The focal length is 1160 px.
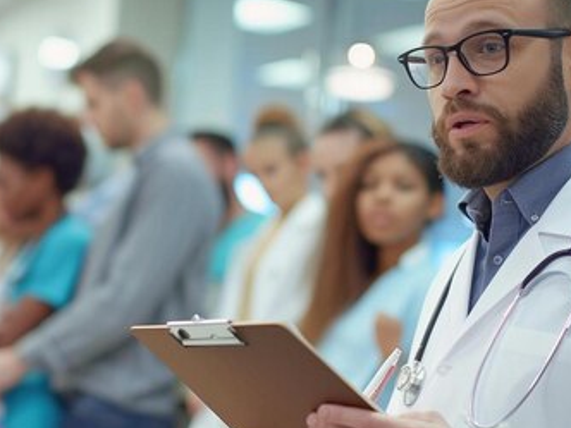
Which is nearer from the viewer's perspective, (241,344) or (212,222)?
(241,344)

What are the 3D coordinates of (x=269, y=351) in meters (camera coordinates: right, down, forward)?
(-0.02, 0.15, 1.25)

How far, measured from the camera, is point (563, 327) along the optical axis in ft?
4.18

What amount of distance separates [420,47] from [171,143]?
5.74 ft

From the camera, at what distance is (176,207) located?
3.06 m

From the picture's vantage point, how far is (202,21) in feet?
17.8

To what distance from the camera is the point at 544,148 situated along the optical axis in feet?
4.63

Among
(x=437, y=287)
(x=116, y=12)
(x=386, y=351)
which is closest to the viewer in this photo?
(x=437, y=287)

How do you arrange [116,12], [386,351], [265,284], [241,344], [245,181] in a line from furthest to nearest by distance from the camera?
[116,12], [245,181], [265,284], [386,351], [241,344]

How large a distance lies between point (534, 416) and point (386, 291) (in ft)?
4.49

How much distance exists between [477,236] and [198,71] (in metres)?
4.11

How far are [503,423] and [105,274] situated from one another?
6.46 ft

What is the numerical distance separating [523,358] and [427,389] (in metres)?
0.16

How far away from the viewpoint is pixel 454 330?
143 centimetres

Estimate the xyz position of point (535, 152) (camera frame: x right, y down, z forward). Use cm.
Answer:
(30, -7, 141)

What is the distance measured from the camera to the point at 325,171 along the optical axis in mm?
3369

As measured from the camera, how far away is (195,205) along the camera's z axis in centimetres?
310

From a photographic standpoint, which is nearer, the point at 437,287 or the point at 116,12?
the point at 437,287

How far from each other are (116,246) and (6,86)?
8.88 ft

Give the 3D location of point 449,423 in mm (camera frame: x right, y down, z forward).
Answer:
(186, 238, 1336)

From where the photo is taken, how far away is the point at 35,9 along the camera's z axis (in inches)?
202

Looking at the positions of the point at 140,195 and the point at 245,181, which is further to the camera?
the point at 245,181

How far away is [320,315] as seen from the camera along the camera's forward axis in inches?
107
